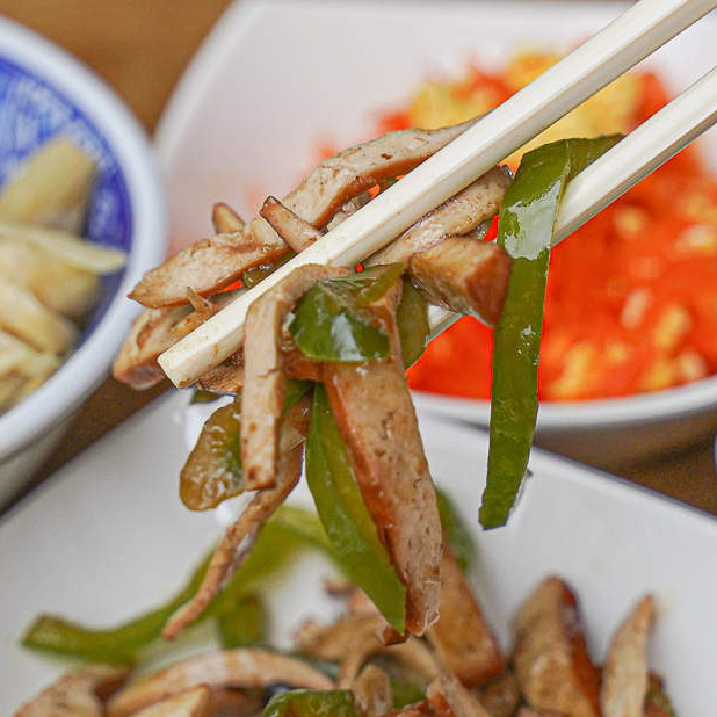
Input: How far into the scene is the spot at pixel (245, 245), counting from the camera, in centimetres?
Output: Its depth is about 19.4 cm.
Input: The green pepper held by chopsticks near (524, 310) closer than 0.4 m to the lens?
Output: Yes
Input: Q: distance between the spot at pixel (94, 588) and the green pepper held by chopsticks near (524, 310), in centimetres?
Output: approx 11.2 cm
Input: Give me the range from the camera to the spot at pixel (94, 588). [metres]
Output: Somewhere near 0.263 m.
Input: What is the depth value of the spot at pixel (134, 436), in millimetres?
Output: Depth: 268 mm.
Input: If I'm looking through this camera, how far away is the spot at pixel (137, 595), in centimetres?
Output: About 26.7 cm from the camera.
